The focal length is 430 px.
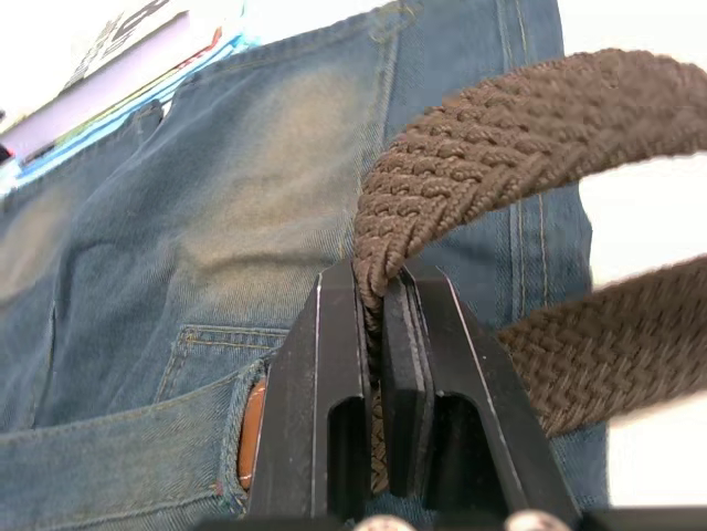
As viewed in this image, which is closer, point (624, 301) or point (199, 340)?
point (624, 301)

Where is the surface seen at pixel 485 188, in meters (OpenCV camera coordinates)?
(0.021, -0.011, 0.067)

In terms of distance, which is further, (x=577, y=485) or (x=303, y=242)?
(x=303, y=242)

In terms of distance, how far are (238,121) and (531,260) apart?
226mm

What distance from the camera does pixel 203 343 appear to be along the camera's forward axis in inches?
7.62

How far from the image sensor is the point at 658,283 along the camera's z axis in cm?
10.8

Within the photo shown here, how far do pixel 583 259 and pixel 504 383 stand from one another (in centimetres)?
9.3

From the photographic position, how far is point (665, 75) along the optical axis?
0.064 metres

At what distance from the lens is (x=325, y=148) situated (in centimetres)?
23.9

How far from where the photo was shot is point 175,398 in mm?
179

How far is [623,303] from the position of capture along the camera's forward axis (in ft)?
0.358

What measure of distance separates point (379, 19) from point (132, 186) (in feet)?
0.673

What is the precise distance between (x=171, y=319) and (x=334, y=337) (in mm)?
172

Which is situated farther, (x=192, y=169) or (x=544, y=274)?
(x=192, y=169)

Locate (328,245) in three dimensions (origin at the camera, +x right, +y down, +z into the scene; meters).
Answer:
(-0.010, -0.006, 0.194)

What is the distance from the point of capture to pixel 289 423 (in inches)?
2.24

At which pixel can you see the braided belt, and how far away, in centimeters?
(497, 133), 6.8 centimeters

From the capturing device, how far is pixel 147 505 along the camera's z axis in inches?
6.06
